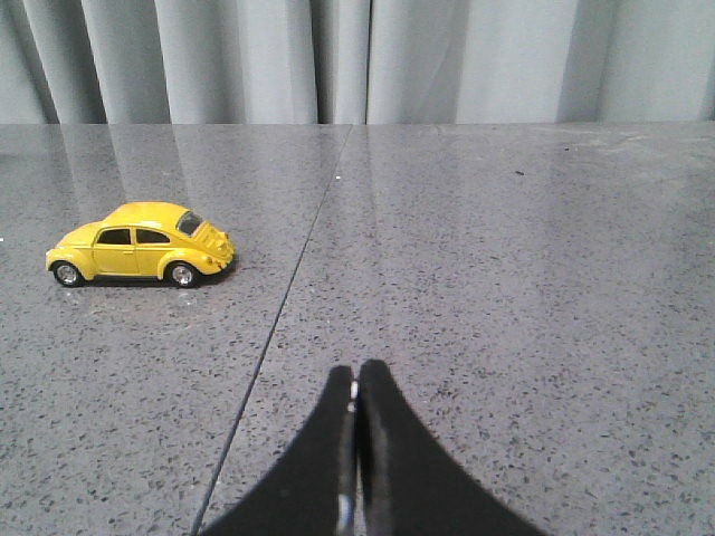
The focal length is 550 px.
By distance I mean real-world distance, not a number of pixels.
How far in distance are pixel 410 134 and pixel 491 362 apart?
417 millimetres

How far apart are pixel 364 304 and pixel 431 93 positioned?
0.456m

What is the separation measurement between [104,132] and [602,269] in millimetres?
571

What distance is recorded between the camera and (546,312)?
0.289m

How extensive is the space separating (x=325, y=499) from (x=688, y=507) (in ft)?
0.556

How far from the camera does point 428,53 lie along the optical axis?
0.660 meters

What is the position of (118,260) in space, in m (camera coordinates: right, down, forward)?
(-0.135, 0.003, 0.318)

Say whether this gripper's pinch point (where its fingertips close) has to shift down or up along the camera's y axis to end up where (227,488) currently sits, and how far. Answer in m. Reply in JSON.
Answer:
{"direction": "down", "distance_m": 0.049}

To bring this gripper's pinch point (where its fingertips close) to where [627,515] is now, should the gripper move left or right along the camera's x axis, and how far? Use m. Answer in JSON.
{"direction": "right", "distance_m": 0.086}

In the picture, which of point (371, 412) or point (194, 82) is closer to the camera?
point (371, 412)

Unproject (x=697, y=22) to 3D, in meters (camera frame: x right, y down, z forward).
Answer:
(0.371, -0.251, 0.597)

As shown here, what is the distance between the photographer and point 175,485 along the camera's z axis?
19.5cm

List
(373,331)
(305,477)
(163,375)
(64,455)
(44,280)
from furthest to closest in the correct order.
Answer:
1. (44,280)
2. (373,331)
3. (163,375)
4. (64,455)
5. (305,477)

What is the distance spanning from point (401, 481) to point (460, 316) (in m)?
0.220

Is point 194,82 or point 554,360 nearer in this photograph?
point 554,360

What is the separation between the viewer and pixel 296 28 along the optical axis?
631 mm

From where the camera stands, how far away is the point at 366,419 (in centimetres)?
9.0

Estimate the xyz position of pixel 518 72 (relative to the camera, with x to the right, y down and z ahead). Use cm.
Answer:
(19.5, -21.7, 65.5)

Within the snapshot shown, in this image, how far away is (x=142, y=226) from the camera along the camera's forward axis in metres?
0.314

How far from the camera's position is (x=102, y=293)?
0.318m

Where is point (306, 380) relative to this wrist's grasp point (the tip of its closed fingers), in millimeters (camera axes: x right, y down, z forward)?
(-24, 23, 127)

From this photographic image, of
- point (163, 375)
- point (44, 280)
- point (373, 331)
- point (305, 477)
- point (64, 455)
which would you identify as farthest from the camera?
point (44, 280)

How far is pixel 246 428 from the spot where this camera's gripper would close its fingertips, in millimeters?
117

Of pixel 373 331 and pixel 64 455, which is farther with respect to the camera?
pixel 373 331

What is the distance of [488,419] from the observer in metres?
0.219

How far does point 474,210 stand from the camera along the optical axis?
1.366 feet

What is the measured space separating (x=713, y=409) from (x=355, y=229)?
23.5 cm
